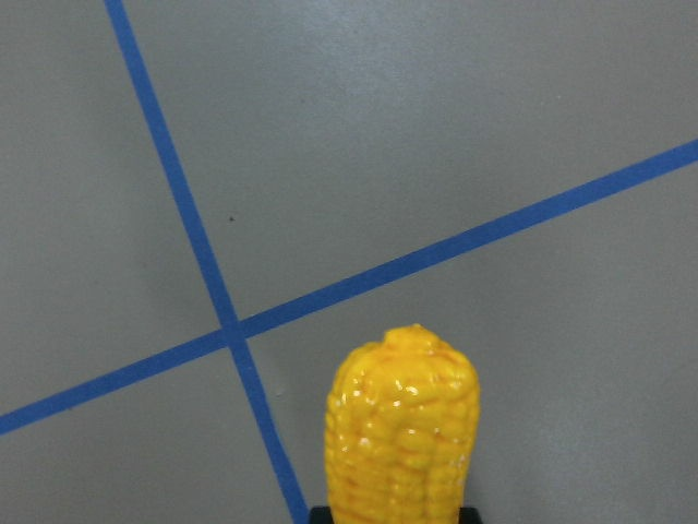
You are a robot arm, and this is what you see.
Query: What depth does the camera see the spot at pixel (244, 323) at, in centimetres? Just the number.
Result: 27.0
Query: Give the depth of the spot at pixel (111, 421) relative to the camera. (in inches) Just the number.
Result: 10.9
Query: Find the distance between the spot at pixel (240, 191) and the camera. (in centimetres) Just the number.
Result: 27.3
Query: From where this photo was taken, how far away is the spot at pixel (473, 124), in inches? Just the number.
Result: 10.2
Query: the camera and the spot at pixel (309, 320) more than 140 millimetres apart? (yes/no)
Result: Yes
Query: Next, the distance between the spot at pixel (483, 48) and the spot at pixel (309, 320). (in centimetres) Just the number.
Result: 16.8
